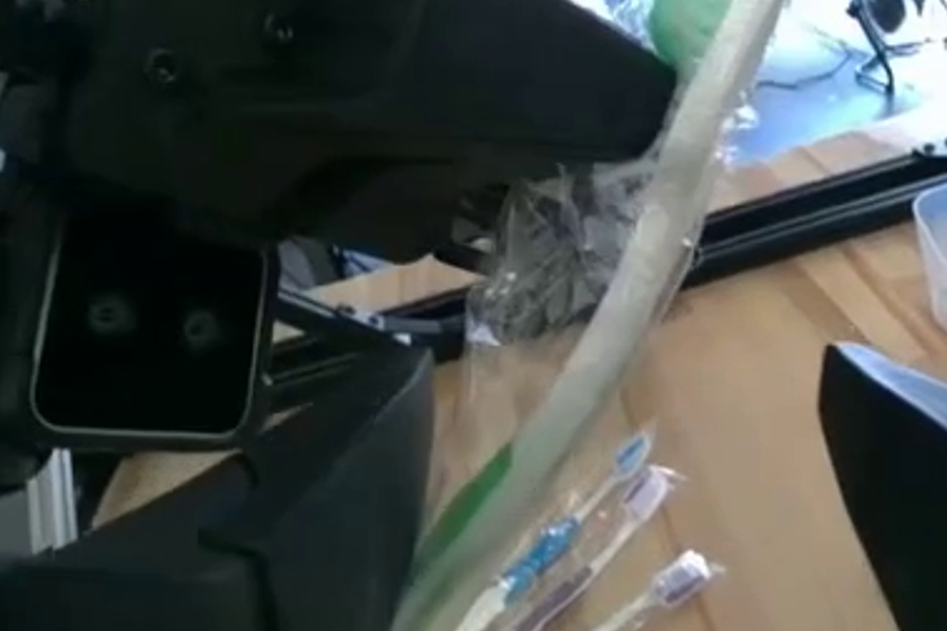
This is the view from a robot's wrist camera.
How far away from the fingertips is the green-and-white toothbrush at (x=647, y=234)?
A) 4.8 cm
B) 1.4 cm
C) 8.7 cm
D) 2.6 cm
D) 2.6 cm

